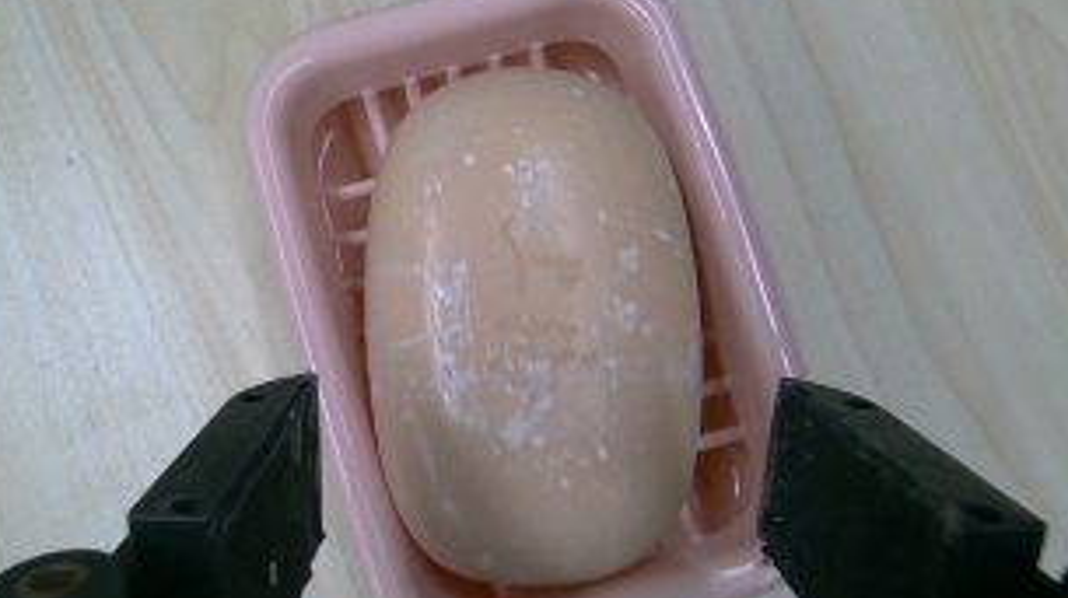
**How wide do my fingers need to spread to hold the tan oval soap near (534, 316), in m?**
0.056 metres

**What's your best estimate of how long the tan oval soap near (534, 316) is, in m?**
0.088 metres

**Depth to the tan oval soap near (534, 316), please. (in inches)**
4.9 inches

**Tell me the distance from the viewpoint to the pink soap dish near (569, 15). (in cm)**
14.5 centimetres

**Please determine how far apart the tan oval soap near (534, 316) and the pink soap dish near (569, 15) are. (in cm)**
6.3 centimetres

